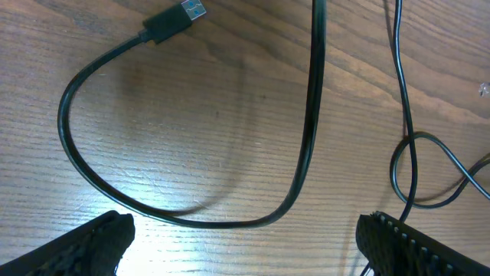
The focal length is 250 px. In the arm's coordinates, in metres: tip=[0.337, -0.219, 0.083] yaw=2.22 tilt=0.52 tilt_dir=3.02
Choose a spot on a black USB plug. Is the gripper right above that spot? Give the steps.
Black USB plug: at (172, 20)
Spot straight below the gripper: (198, 173)
Error right in the image ≈ -0.017 m
Error up in the image ≈ 0.103 m
Image right, in the arm's axes = (cos(yaw), sin(yaw)) = (cos(2.22), sin(2.22)) = (-0.605, 0.797)
Image up, in the arm's axes = (-sin(yaw), cos(yaw)) = (-0.797, -0.605)
Move = error right × image right + error up × image up = -0.017 × (-0.605, 0.797) + 0.103 × (-0.797, -0.605) = (-0.072, -0.076) m
New position = tip + move = (0.337, -0.219) + (-0.072, -0.076) = (0.265, -0.295) m
Distance to move = √((-0.072)² + (-0.076)²) = 0.105 m
Lined up (within 0.02 m)? 0.105 ≥ 0.02, so no
